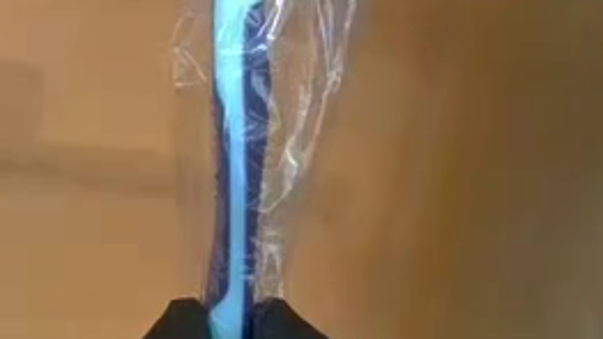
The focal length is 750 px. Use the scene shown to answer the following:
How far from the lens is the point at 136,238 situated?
15.3 centimetres

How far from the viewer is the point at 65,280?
0.149m

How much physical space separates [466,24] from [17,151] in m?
0.099

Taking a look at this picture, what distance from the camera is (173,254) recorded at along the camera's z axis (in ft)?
0.512

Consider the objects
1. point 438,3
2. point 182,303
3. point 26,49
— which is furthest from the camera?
point 438,3

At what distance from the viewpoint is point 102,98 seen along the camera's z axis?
0.145 meters

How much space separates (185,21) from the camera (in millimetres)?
148

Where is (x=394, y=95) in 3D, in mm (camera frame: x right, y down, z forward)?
(19, -16, 170)

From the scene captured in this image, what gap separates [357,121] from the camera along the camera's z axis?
0.168m

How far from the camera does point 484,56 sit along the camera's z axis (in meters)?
0.175

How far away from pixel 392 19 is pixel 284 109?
3.1cm

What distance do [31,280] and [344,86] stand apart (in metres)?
0.077

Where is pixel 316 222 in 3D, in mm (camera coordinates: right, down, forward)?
(3, 12, 169)

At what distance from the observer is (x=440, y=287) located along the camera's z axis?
179 mm

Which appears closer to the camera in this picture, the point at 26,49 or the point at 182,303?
the point at 182,303

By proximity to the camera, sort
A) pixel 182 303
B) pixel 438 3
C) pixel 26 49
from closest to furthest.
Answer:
pixel 182 303 → pixel 26 49 → pixel 438 3

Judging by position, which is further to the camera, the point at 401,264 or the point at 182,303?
the point at 401,264

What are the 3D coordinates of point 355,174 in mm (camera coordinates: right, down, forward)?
(11, 1, 170)

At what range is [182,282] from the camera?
15.8cm

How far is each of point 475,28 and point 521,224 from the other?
46mm

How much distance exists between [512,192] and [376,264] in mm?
35

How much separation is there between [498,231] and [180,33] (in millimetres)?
86
